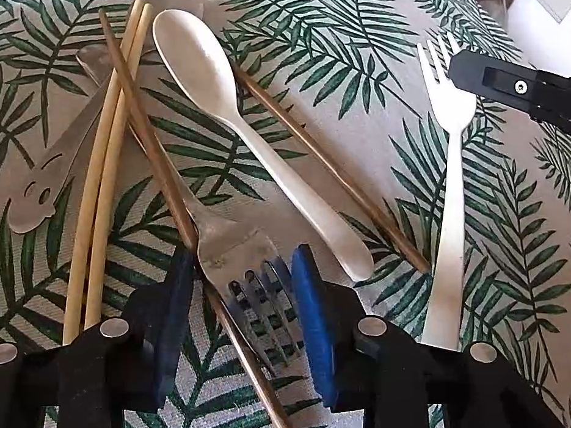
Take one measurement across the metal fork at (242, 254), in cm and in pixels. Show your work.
Actual size ≈ 2.5 cm
Endpoints: (206, 277), (269, 238)
Size in pixels = √((269 - 206)² + (277 - 238)²) = 74 px
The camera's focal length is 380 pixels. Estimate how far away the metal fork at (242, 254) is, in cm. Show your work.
Distance from the camera = focal length · actual size / size in pixels = 380 · 2.5 / 74 = 12.8 cm
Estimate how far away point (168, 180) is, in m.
0.14
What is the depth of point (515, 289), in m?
0.16
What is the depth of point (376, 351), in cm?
6.8
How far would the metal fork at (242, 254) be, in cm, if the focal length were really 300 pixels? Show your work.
Distance from the camera = focal length · actual size / size in pixels = 300 · 2.5 / 74 = 10.1 cm
